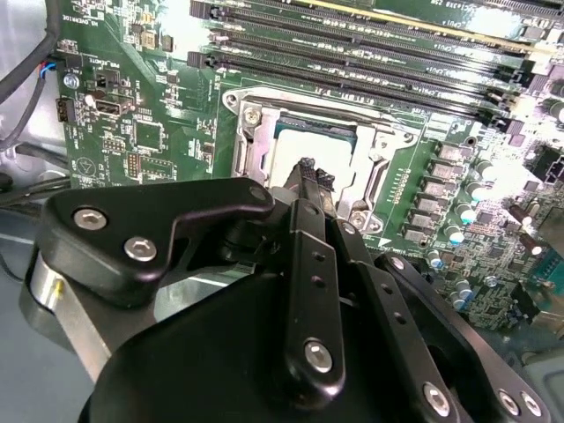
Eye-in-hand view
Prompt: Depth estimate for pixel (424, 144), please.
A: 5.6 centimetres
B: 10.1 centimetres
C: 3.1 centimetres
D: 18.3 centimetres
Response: D

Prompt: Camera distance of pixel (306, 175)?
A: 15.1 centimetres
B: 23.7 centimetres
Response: A

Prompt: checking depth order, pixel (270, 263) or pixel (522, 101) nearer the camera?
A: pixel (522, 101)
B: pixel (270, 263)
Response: B

